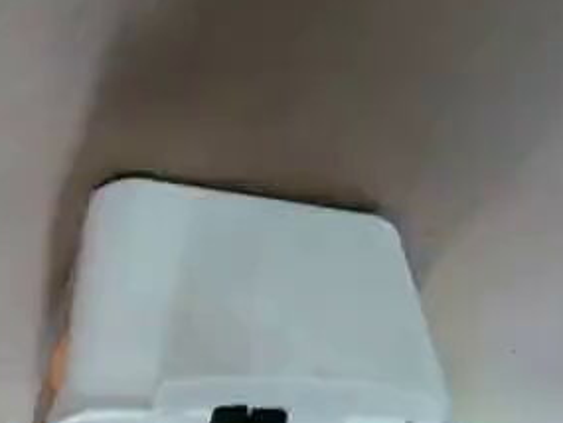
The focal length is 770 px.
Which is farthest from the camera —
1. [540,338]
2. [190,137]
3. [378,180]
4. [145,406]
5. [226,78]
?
[540,338]

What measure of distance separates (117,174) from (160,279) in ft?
0.17

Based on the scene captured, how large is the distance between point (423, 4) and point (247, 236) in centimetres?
10.8

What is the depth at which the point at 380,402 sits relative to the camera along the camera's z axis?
10.29 inches

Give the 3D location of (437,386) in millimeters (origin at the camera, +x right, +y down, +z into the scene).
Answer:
(56, 62, 276)

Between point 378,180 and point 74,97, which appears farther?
point 378,180

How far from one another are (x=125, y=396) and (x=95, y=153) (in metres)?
0.10

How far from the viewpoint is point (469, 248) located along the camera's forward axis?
358 mm

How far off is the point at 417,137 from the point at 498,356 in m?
0.21

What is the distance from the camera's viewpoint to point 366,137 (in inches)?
11.51

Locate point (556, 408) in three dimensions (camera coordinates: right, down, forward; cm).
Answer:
(18.7, 13.3, 52.2)

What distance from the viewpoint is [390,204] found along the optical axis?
327 mm

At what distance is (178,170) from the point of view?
299 mm

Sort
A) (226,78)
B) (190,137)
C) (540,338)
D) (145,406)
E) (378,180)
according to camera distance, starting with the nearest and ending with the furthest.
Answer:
(145,406)
(226,78)
(190,137)
(378,180)
(540,338)

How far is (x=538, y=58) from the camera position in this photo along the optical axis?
26.6 centimetres

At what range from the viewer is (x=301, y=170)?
0.30 metres

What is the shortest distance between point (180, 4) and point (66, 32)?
0.04 m

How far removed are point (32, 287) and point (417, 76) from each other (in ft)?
0.66

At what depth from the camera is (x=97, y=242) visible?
279 millimetres

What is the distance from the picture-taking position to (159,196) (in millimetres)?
292

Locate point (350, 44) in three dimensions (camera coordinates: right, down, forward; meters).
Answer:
(0.023, -0.056, 0.255)

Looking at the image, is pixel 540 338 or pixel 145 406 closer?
pixel 145 406

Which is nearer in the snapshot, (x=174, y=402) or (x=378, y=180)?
(x=174, y=402)
